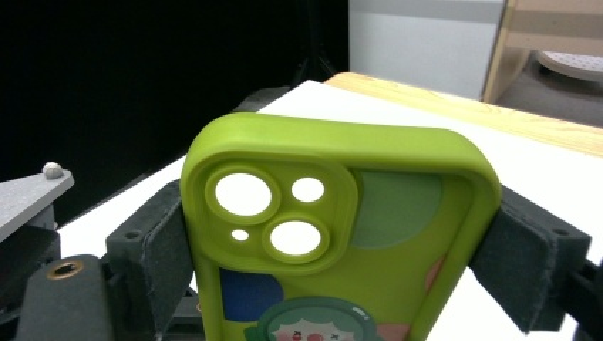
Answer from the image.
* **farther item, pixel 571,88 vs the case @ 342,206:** Pixel 571,88
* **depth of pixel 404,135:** 2.9 inches
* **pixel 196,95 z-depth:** 49.2 inches
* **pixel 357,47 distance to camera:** 66.9 inches
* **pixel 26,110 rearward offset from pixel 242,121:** 29.6 inches
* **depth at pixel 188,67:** 46.2 inches
